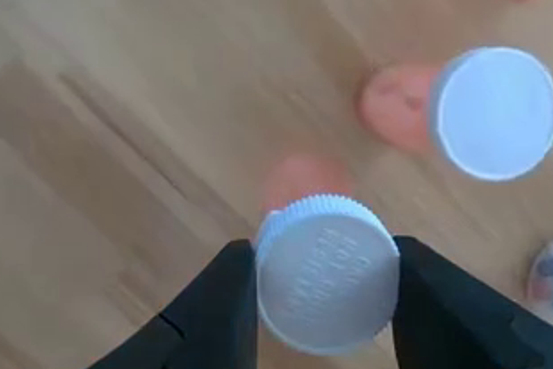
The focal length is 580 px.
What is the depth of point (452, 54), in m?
0.18
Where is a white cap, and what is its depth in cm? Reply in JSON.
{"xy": [327, 254], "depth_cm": 9.6}
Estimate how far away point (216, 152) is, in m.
0.17
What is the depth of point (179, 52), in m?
0.16
